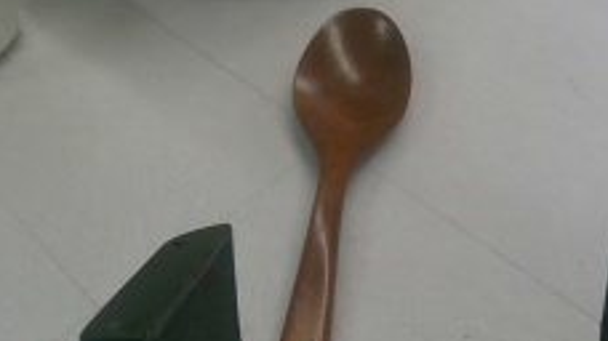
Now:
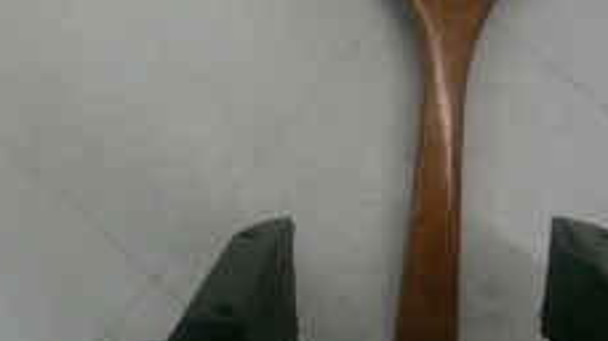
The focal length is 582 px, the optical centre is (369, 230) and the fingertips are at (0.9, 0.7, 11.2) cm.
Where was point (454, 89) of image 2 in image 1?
[337, 186]
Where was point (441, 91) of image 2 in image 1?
[327, 186]
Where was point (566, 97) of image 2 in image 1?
[419, 210]
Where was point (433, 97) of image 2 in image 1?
[321, 191]
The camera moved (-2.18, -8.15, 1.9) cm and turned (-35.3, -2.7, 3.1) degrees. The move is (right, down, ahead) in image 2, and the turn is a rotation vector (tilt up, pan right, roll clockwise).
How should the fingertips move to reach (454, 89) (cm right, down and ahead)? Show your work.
In image 1: (337, 186)
Lens distortion: small
Corrected for the turn = (337, 186) rotated by (35.3, 2.7, -3.1) degrees = (345, -249)
Shift in y = -249 - 89 = -338 px
Pixels from centre = -249 - 230 = -479 px
Depth = (focal length * move down - pixels from centre * move ahead) / shift = (582 * (-8.15) - (-479) * 1.9) / (-338) = (-4743.3 - (-910.1)) / (-338) = -3833.2 / (-338) = 11.3 cm
Right of the camera = (x - centre x) * depth / focal length = (454 - 369) * 11.3 / 582 = 1.7 cm
Down from the camera = (y - centre y) * depth / focal length = (89 - 230) * 11.3 / 582 = -2.7 cm
From the fingertips = (right, down, depth) - fingertips = (1.7, -2.7, 11.3) - (0.9, 0.7, 11.2) = (0.8, -3.4, 0.1) cm
Between the fingers? no
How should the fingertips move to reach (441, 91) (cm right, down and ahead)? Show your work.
In image 1: (327, 186)
Lens distortion: small
Corrected for the turn = (327, 186) rotated by (35.3, 2.7, -3.1) degrees = (332, -248)
Shift in y = -248 - 91 = -339 px
Pixels from centre = -248 - 230 = -478 px
Depth = (focal length * move down - pixels from centre * move ahead) / shift = (582 * (-8.15) - (-478) * 1.9) / (-339) = (-4743.3 - (-908.2)) / (-339) = -3835.1 / (-339) = 11.3 cm
Right of the camera = (x - centre x) * depth / focal length = (441 - 369) * 11.3 / 582 = 1.4 cm
Down from the camera = (y - centre y) * depth / focal length = (91 - 230) * 11.3 / 582 = -2.7 cm
From the fingertips = (right, down, depth) - fingertips = (1.4, -2.7, 11.3) - (0.9, 0.7, 11.2) = (0.5, -3.4, 0.1) cm
Between the fingers? no
